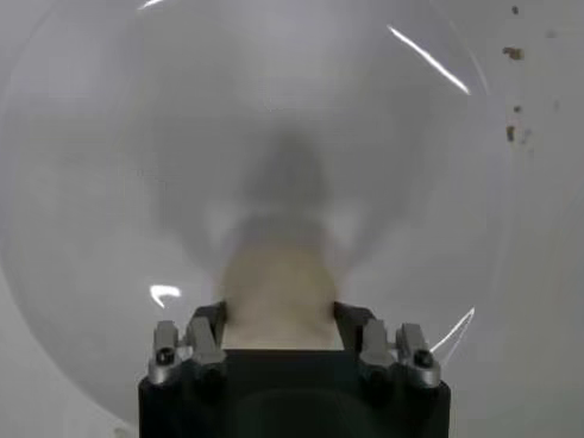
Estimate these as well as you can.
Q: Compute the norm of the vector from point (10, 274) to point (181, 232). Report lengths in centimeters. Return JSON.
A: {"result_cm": 10.5}
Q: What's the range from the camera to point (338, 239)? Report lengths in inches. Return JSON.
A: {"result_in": 10.6}
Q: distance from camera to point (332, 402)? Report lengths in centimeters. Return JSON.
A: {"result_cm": 13.1}
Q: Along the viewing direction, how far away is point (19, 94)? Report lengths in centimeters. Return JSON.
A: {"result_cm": 21.5}
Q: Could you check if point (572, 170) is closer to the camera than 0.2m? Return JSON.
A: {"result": false}
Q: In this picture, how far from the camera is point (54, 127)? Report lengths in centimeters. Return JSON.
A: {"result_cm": 22.6}
